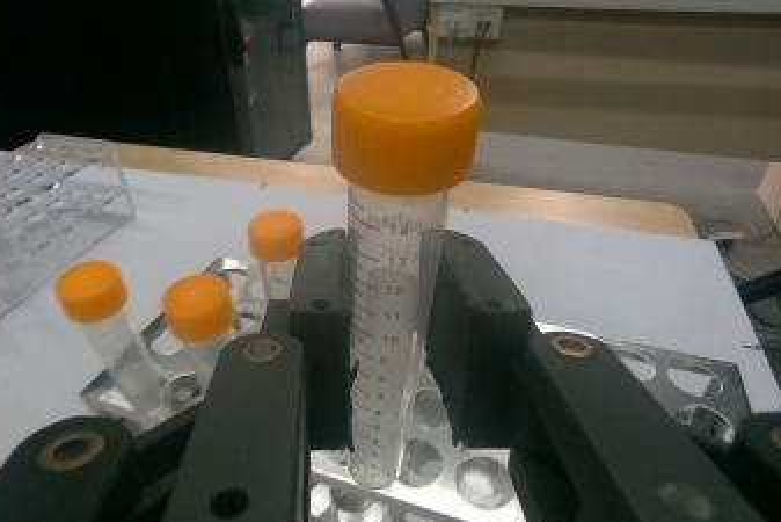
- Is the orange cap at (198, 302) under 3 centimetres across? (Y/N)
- Y
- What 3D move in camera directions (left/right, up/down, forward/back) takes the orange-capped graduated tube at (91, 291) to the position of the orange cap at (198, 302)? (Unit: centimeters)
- 3.9 centimetres to the right / 0.3 centimetres down / 1.3 centimetres back
